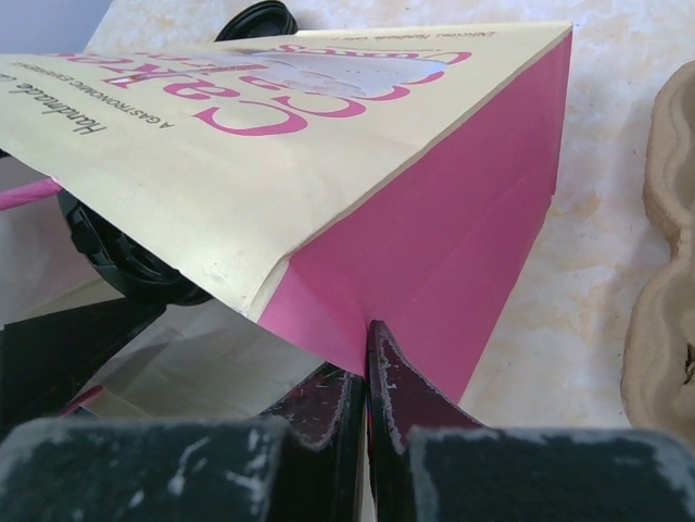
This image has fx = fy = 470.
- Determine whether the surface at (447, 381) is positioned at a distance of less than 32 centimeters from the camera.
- yes
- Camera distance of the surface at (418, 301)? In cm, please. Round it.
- approx. 15 centimeters
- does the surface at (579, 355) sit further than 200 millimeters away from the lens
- yes
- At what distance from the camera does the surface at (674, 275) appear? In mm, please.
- approx. 214 millimeters
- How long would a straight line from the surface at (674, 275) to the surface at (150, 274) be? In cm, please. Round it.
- approx. 24 centimeters
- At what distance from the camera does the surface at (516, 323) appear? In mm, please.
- approx. 311 millimeters
